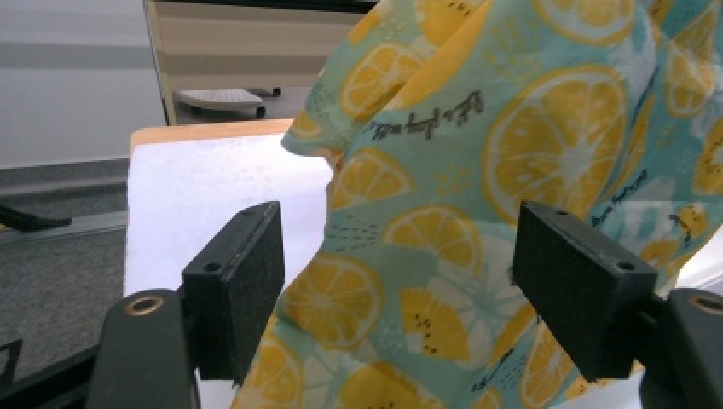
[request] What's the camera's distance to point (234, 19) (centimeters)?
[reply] Approximately 133.2 centimeters
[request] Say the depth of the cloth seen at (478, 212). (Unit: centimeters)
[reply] Approximately 13.1 centimeters
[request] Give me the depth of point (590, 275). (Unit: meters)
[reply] Approximately 0.072 meters
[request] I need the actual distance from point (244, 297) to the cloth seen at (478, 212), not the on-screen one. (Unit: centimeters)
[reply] Approximately 8.7 centimeters
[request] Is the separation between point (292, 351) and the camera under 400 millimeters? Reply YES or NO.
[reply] YES
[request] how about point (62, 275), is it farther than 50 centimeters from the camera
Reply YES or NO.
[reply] YES
